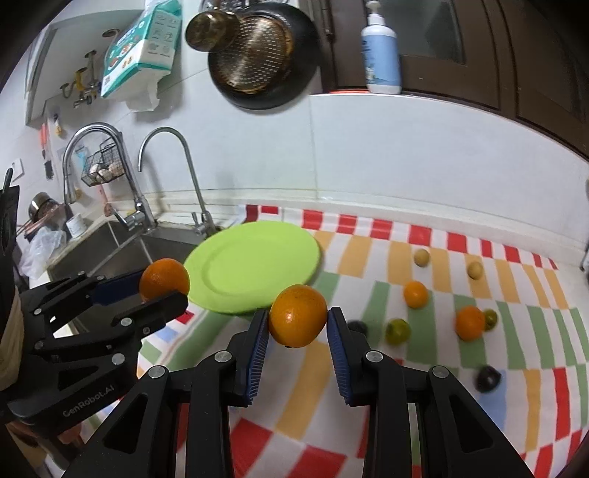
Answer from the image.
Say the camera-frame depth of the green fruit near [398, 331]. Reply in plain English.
Somewhere near 20.8 cm.
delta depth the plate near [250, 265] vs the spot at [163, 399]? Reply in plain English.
The plate near [250, 265] sits 29.9 cm further back.
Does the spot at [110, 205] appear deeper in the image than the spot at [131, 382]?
yes
